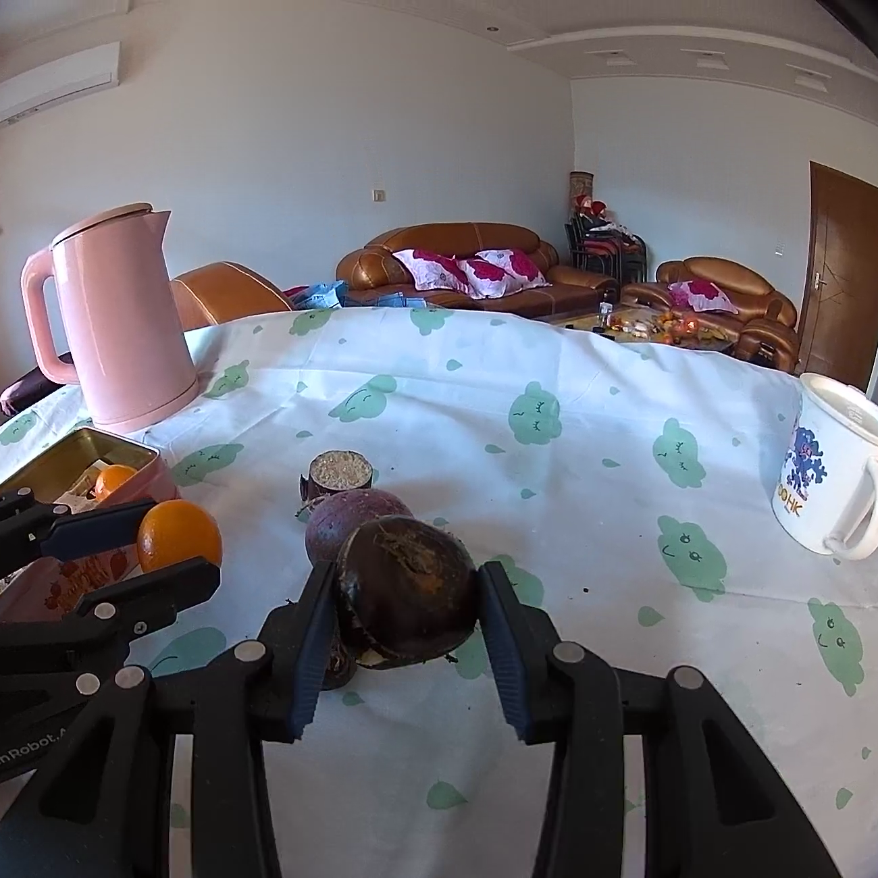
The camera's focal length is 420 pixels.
Prompt: In a mirror-image copy of this picture, where would the pink kettle @ (x=132, y=367) be relative to the dark brown round fruit @ (x=406, y=580): left or right?
(1) left (2) right
Response: 2

Prompt: After a left-right flip of the image, is the dark brown round fruit @ (x=406, y=580) to the right or left of the pink kettle @ (x=132, y=367)?
(1) right (2) left
Response: 2

Prompt: In image coordinates where y increases downward, which object has the bigger y value: the dark brown round fruit @ (x=406, y=580) or the pink kettle @ (x=132, y=367)?
(1) the dark brown round fruit (2) the pink kettle
Response: 1

Prompt: If someone wrongly assumed the dark brown round fruit @ (x=406, y=580) and the pink kettle @ (x=132, y=367) were equally far from the camera, would they overestimate or underestimate how big the pink kettle @ (x=132, y=367) is compared with the dark brown round fruit @ (x=406, y=580)?
(1) underestimate (2) overestimate
Response: 1

